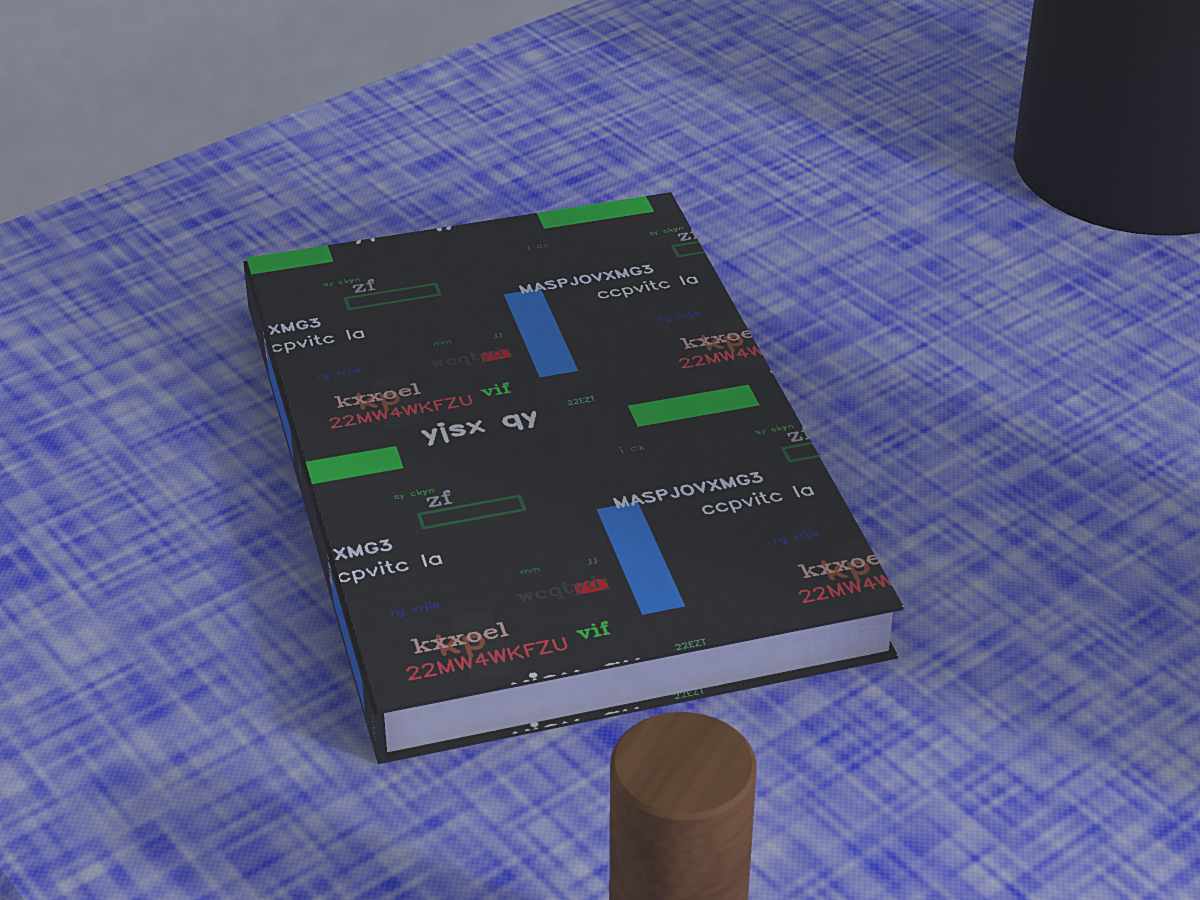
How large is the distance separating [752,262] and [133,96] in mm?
1428

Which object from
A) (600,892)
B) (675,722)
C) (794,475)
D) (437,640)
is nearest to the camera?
(675,722)

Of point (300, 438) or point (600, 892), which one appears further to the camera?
point (300, 438)

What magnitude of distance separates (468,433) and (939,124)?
0.705ft

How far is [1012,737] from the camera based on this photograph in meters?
0.498

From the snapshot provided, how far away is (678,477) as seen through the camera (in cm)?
54.0

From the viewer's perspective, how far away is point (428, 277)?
23.73 inches

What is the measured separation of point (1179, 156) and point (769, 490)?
0.176 metres

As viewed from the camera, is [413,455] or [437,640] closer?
[437,640]

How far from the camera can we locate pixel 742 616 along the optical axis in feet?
1.653

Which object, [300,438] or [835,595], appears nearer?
[835,595]

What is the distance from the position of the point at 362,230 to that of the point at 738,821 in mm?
296

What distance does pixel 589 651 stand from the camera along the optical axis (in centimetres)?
49.5

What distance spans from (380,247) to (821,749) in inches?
7.79

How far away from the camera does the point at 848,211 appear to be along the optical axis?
2.153ft

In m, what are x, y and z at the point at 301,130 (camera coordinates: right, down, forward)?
(-0.089, -0.095, 0.689)

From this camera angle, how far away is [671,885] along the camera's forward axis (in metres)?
0.400

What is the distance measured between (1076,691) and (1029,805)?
37 millimetres

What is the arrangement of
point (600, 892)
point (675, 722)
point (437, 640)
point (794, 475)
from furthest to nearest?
1. point (794, 475)
2. point (437, 640)
3. point (600, 892)
4. point (675, 722)

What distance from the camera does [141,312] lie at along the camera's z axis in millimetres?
618

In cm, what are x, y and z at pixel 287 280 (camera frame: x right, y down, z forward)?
(-8.1, -4.4, 60.2)

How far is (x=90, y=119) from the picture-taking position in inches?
76.49

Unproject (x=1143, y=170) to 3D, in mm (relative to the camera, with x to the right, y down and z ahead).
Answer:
(149, -77, 635)
